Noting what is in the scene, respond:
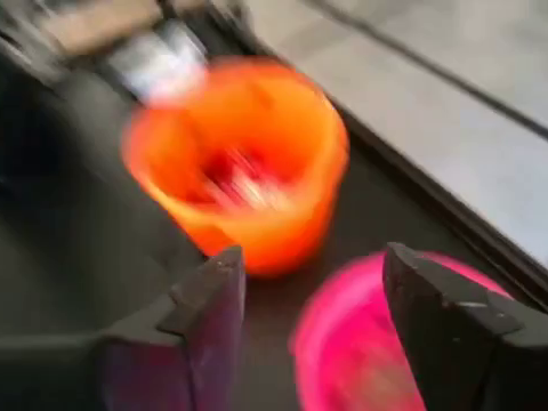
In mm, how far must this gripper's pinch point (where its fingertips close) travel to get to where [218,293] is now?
38

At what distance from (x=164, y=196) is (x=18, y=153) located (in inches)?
13.54

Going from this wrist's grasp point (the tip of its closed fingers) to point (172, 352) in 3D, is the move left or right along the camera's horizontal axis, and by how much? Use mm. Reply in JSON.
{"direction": "left", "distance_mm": 27}

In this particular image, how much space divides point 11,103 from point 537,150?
1794mm

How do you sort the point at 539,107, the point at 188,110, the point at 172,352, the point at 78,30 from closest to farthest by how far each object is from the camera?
the point at 172,352 < the point at 188,110 < the point at 78,30 < the point at 539,107

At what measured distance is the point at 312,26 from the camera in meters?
2.167

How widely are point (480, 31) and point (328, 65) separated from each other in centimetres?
86.3

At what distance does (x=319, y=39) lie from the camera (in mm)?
2099

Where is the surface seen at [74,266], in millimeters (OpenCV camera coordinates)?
(-207, 63, 384)

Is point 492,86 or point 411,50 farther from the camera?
point 411,50

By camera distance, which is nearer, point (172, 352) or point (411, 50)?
point (172, 352)

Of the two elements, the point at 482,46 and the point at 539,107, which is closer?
the point at 539,107

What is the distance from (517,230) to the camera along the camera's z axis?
134.9cm

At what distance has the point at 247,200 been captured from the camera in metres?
0.389

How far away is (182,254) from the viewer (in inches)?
15.10

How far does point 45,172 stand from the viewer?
460 mm

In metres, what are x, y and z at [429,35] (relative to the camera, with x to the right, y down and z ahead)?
(0.856, -0.932, 2.010)

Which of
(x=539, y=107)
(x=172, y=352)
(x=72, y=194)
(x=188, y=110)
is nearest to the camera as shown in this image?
(x=172, y=352)

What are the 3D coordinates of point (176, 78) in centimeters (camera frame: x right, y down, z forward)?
(-14.4, -18.8, 54.5)

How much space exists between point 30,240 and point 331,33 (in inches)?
82.04

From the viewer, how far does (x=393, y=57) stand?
195.1 cm

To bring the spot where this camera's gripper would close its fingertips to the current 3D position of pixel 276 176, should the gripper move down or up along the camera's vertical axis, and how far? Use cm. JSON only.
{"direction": "up", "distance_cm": 4.9}

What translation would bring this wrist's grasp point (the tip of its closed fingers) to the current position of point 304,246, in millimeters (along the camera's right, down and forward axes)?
(16, 19, 230)

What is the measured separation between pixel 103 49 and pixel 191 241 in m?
0.346

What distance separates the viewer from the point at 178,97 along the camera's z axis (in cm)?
36.1

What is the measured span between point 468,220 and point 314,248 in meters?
0.154

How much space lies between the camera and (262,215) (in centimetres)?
27.4
